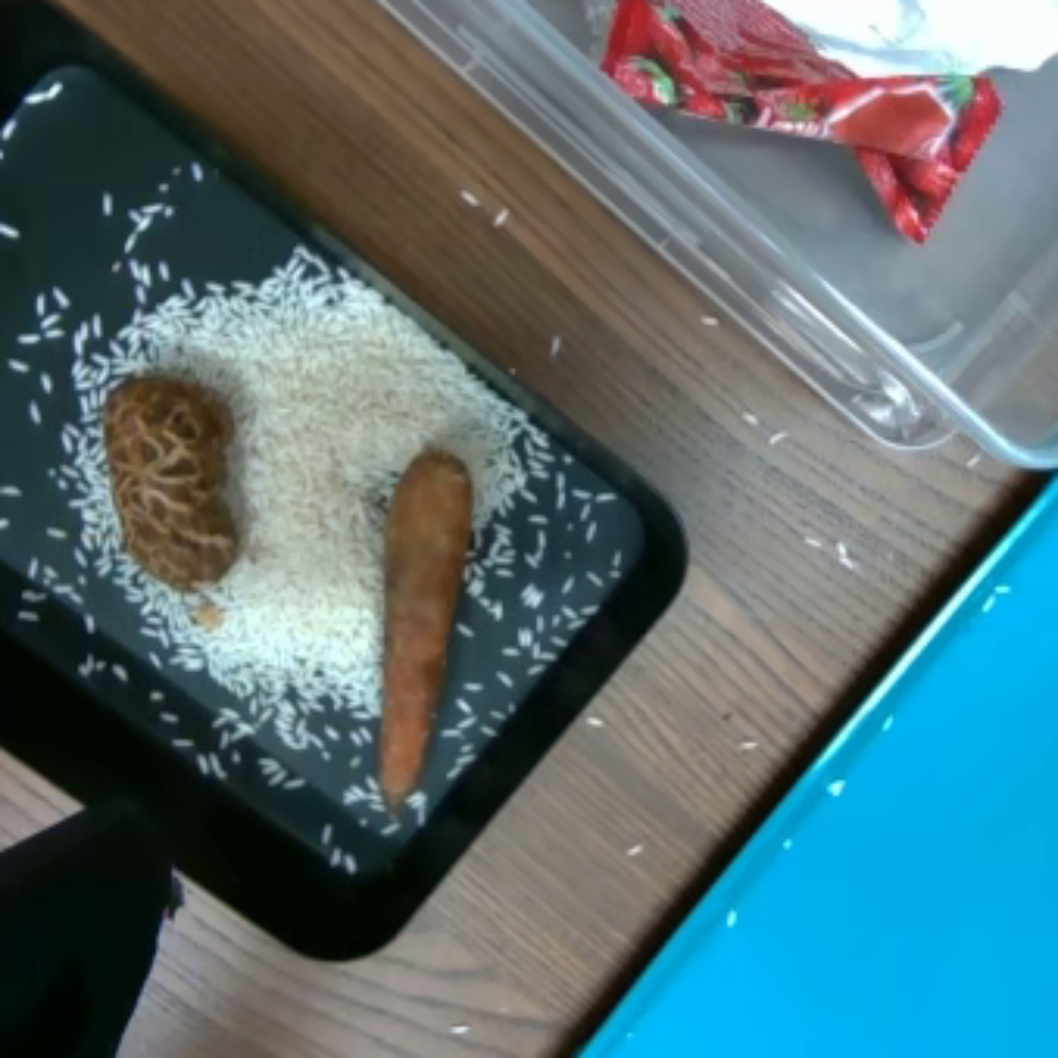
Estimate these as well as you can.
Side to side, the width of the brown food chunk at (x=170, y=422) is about 0.033m.
